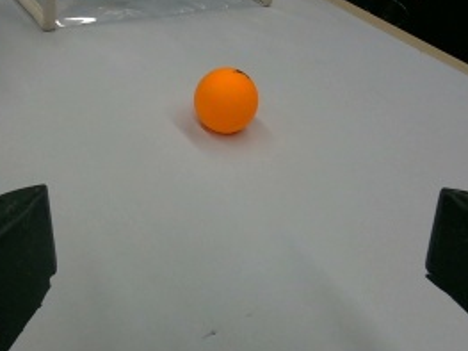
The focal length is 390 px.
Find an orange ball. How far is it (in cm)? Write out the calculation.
Position in the image: (225, 91)
Edge pixels: (225, 68), (225, 132)
Size in pixels = 132 - 68 = 64 px
True size ≈ 3.8 cm
Depth = focal length × true size / size in pixels = 390 × 3.8 / 64 = 23.2 cm
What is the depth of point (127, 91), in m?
0.268
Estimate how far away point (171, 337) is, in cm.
15.3
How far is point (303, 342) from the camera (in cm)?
16.1
